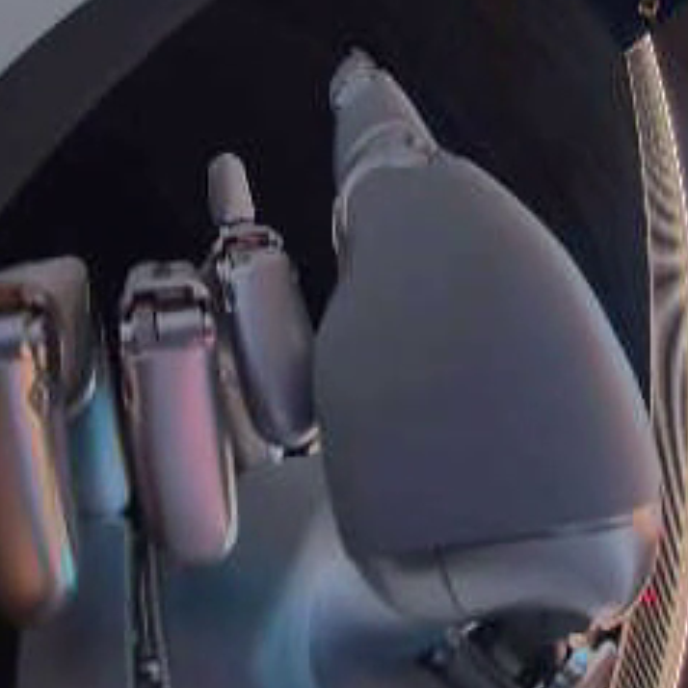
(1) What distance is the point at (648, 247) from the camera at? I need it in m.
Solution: It's about 1.78 m away.
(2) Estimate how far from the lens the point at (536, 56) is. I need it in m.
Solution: 1.37 m, roughly.
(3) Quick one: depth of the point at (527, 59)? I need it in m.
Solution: Roughly 1.33 m.
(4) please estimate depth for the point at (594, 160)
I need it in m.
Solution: I'd say 1.52 m.
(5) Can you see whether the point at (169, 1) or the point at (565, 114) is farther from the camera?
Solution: The point at (565, 114) is deeper.
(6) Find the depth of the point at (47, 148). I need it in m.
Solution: I'd estimate 0.22 m.
